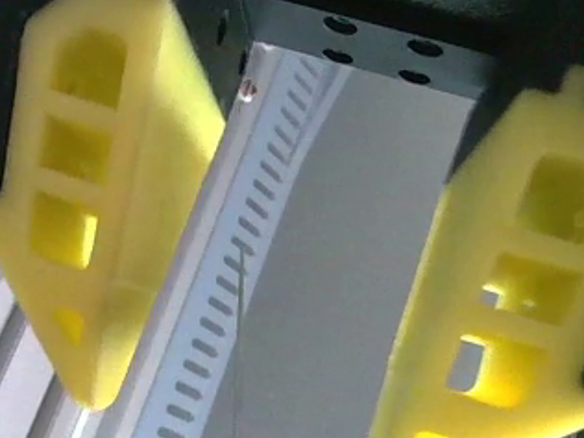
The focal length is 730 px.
Question: Checking: how far is the point at [381, 191] from my camera right now in m? Format: JSON
Answer: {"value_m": 0.462}

Question: Which of the point at [577, 261] and the point at [359, 100] is at the greater distance from the camera? Format: JSON
Answer: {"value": "point at [359, 100]"}

Question: How far is the point at [30, 355] from where the picture was taken in m? Format: JSON
Answer: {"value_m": 0.278}

Question: the point at [187, 45] further from lens than the point at [254, 365]
Format: JSON
Answer: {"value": false}

Question: Taking depth into account, what's the distance between the point at [30, 355] and the point at [187, 45] in m? Format: JSON
Answer: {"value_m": 0.205}

